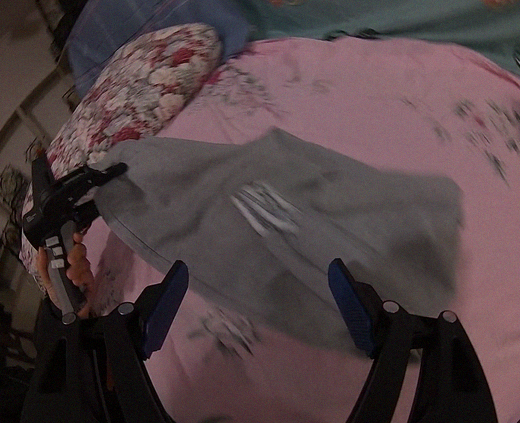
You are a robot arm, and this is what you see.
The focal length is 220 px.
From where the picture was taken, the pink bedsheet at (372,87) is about 316 mm away.
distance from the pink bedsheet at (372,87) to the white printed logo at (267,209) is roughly 296 mm
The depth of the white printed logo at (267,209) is 245 mm.
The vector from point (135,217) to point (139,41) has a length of 674 mm.
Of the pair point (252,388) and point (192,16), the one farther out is point (192,16).
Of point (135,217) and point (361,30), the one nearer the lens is point (135,217).
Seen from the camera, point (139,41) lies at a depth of 513 mm.
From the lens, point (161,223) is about 268 mm away.
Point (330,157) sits 251 mm from the camera.
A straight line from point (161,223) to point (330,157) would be 223 mm long.
